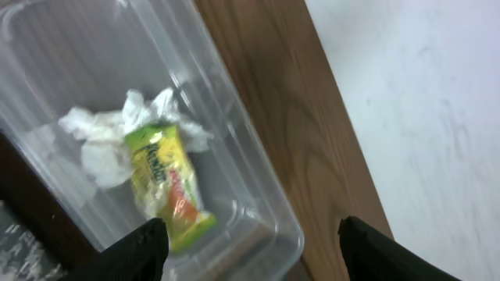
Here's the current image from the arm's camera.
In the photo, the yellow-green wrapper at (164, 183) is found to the left of the gripper.
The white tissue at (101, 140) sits 185 mm from the gripper's fingertips.
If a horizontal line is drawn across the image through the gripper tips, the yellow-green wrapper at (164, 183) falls above it.
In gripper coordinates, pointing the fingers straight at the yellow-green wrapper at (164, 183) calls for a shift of 84 mm left and 73 mm down.
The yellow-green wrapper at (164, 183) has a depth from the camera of 246 mm.
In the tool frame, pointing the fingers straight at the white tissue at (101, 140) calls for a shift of 131 mm left and 25 mm down.
